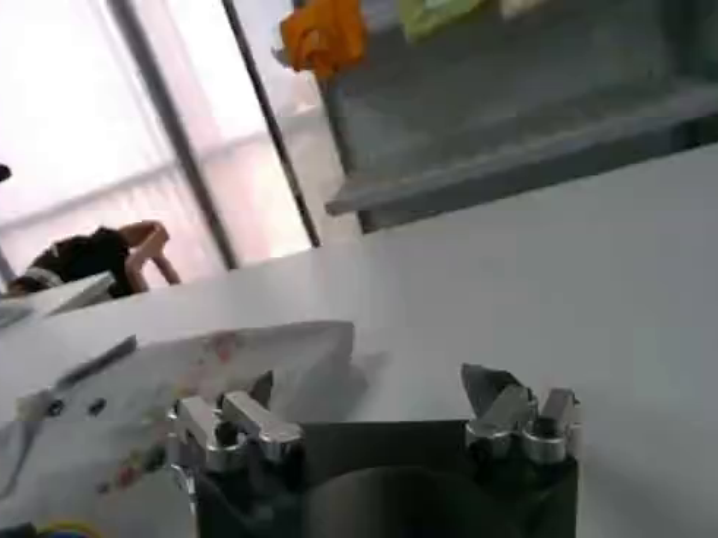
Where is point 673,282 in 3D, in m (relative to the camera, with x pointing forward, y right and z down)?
(0.312, 0.204, 0.009)

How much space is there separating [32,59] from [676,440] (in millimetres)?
2404

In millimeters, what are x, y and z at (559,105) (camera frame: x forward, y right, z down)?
(1302, 537, -436)

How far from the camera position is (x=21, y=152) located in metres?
2.10

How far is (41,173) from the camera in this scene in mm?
2125

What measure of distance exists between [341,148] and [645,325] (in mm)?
1319

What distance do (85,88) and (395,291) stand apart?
1991 mm

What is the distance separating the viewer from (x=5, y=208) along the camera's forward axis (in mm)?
2246

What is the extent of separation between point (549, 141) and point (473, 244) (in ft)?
2.22

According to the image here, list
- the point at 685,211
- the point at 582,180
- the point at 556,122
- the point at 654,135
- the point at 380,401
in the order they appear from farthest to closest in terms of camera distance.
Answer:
the point at 654,135 → the point at 556,122 → the point at 582,180 → the point at 685,211 → the point at 380,401

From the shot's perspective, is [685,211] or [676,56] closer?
[685,211]

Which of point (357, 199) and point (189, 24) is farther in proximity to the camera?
point (189, 24)

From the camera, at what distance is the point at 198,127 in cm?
186.1

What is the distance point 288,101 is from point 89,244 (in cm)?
95.5

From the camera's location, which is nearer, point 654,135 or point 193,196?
point 654,135

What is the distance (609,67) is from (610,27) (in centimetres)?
9.8

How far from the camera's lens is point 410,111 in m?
1.44

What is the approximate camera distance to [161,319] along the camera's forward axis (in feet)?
1.94

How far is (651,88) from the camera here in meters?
1.16

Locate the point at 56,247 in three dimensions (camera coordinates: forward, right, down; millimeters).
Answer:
(1866, -1176, -82)

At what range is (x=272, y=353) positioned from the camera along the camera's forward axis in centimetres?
34.8

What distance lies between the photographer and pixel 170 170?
1983 millimetres

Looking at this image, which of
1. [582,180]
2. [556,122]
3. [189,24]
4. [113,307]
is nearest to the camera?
[582,180]
